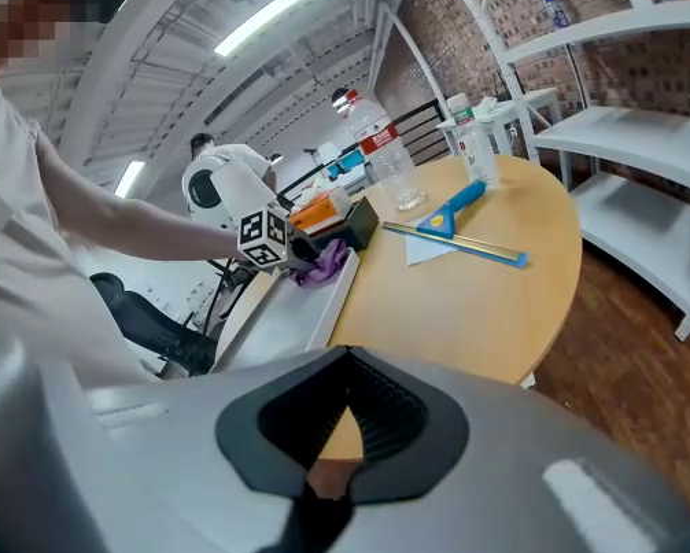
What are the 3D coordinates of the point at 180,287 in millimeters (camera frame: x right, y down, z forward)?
(-2638, 243, 2877)

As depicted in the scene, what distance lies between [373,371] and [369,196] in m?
0.672

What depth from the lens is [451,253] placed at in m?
0.260

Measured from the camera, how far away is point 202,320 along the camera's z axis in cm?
301.5

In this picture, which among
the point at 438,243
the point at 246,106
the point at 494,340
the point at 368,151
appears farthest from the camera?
the point at 246,106

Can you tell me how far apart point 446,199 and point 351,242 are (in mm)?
213

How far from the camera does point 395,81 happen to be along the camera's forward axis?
2480mm

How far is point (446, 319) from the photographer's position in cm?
20.1

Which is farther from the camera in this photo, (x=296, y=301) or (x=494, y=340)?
(x=296, y=301)

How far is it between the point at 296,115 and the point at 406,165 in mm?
4364

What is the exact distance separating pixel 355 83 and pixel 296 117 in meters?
1.456

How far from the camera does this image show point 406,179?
403mm

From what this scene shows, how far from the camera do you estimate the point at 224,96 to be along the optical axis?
1.760 meters

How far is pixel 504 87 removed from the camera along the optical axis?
3.034 feet

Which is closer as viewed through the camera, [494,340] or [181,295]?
[494,340]

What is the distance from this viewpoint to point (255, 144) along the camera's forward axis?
3.601 metres

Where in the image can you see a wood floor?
[630,357]

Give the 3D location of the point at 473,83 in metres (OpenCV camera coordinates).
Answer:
(1.162, -1.704, 1.181)
